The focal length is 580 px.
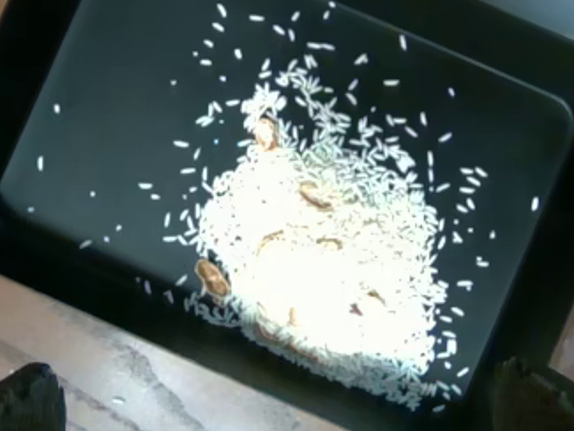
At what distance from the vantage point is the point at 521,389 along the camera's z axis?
82 millimetres

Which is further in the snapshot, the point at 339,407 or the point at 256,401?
the point at 256,401

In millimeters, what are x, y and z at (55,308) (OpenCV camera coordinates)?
(-114, 46, 282)

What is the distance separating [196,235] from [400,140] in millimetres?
109

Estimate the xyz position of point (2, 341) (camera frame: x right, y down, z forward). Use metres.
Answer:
(-0.141, 0.062, 0.282)

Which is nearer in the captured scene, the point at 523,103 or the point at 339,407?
the point at 339,407

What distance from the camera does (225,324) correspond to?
0.916 ft

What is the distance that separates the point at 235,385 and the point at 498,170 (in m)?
0.165

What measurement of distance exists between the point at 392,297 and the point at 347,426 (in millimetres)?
64

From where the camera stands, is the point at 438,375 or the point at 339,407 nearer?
the point at 339,407

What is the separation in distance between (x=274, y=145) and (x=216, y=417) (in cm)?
13.6

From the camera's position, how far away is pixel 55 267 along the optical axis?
27.4 centimetres

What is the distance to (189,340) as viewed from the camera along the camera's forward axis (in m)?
0.261

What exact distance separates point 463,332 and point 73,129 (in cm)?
21.4

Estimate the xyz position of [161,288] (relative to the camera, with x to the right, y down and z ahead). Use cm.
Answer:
(-6.1, 3.5, 27.9)

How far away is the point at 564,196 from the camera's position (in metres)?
0.276

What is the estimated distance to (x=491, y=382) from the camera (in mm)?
273

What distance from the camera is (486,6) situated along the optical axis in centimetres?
24.2

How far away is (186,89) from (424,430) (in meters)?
0.197

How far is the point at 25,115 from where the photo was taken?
27.5 centimetres

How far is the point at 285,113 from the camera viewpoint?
10.94 inches
